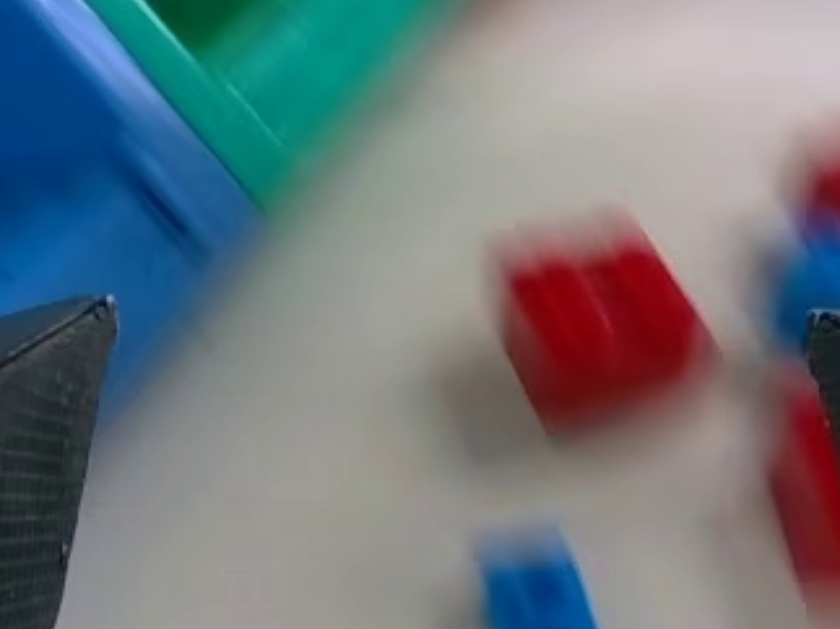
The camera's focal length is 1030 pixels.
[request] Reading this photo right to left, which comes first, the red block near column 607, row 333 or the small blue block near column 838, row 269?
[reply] the small blue block
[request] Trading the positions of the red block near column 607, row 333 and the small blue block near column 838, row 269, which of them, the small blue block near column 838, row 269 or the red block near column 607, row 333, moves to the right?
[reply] the red block
